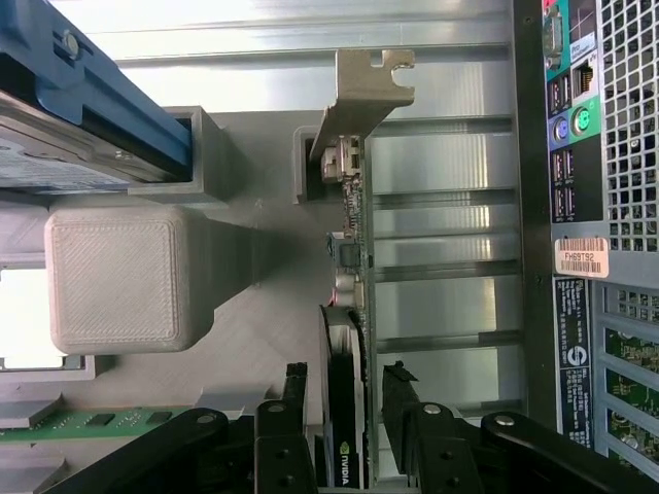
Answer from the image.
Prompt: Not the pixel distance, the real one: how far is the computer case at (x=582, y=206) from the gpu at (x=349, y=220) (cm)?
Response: 11.4 cm

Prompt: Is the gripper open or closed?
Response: Open, with its fingers apart

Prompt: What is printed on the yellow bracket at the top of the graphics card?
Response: The bracket is metallic silver-grey, not yellow, and no printing is visible on it.

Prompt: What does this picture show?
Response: A black gripper reaches toward an upright NVIDIA graphics card on a grey surface, with a blue-edged drive, a pale block and part of a computer case nearby.

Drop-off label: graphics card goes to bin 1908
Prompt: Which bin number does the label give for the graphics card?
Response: Bin 1908

